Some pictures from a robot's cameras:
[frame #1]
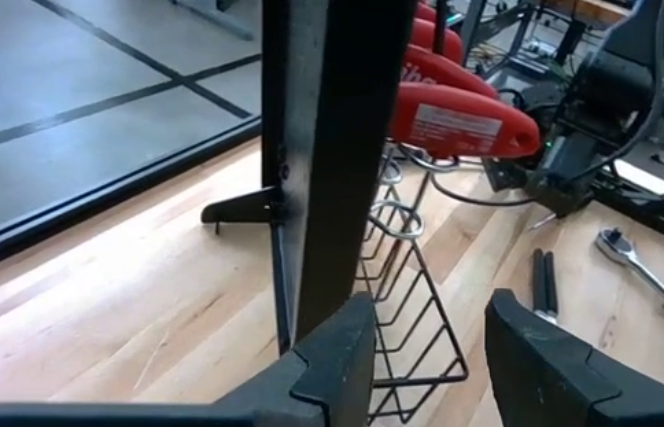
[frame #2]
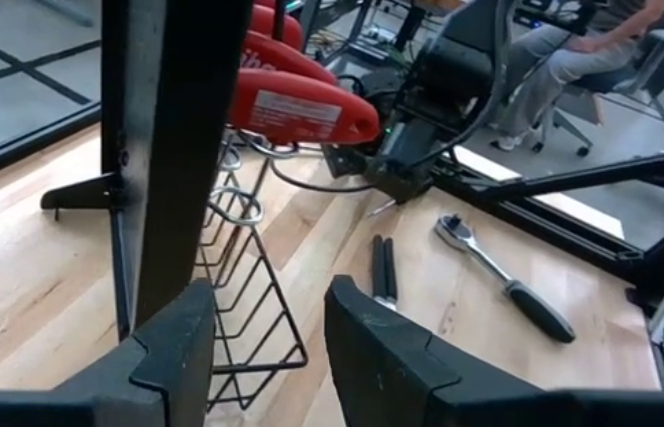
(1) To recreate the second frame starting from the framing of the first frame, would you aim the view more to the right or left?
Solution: Right.
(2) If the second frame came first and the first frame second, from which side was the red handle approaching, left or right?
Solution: Left.
